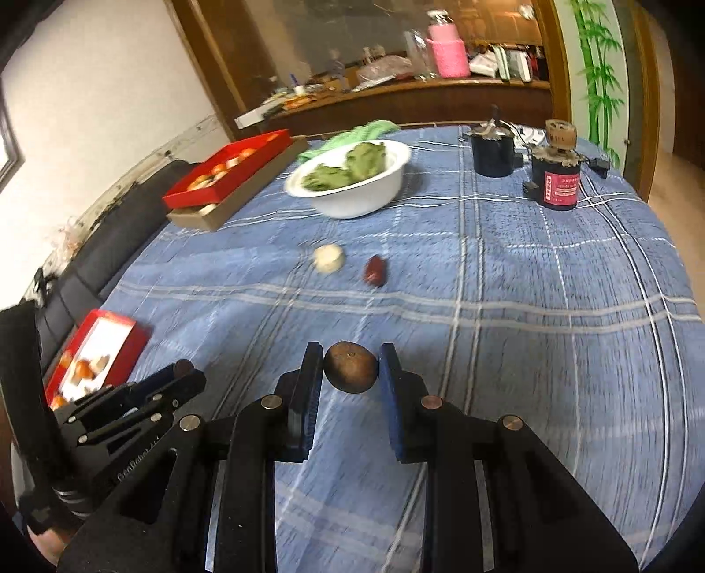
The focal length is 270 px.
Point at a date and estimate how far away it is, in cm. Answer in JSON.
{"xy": [375, 271], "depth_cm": 21.3}
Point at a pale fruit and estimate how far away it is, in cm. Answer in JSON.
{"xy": [328, 258], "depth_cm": 24.3}
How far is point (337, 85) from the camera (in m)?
0.73
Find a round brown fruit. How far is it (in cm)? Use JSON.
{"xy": [351, 366], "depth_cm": 11.2}
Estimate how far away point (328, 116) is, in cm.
71.3
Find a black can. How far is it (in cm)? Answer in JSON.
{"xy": [492, 152], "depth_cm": 25.9}
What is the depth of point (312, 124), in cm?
76.8
